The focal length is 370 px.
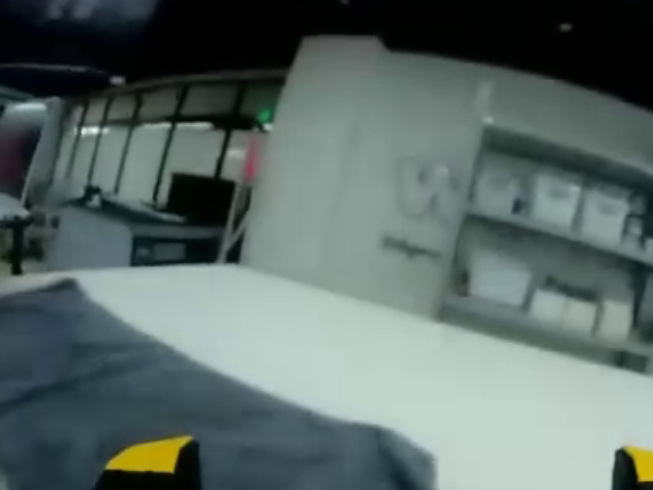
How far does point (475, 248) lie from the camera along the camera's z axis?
2566mm

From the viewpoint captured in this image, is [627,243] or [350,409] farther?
[627,243]

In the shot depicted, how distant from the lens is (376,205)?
9.416 feet

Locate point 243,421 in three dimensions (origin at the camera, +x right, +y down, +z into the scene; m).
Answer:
(-0.092, 0.177, 0.343)

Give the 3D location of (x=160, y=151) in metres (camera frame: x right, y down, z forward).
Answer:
(-2.207, -1.246, 4.400)

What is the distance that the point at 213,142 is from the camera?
4.097 metres

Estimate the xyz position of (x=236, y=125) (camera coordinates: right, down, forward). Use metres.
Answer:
(-1.054, -1.358, 3.977)

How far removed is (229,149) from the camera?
157.80 inches

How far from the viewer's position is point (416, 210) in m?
2.755

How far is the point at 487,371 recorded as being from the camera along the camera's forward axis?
65.1 centimetres

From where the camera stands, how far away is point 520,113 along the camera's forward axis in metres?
2.481

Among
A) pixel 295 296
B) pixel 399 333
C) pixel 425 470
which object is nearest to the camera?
pixel 425 470

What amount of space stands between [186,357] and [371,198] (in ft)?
8.316

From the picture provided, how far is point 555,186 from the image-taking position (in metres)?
1.785

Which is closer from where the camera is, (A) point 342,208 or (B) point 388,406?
(B) point 388,406

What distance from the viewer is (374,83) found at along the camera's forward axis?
291.7 cm

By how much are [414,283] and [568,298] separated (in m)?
1.151

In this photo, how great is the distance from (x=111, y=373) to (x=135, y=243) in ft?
6.948

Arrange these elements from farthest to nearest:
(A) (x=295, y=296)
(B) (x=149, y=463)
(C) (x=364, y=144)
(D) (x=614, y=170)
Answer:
(C) (x=364, y=144) > (D) (x=614, y=170) > (A) (x=295, y=296) > (B) (x=149, y=463)

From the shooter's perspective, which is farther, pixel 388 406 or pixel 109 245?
pixel 109 245

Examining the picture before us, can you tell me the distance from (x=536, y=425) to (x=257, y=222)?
2832 mm

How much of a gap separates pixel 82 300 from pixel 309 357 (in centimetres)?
43.2

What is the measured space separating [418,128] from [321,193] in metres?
0.923
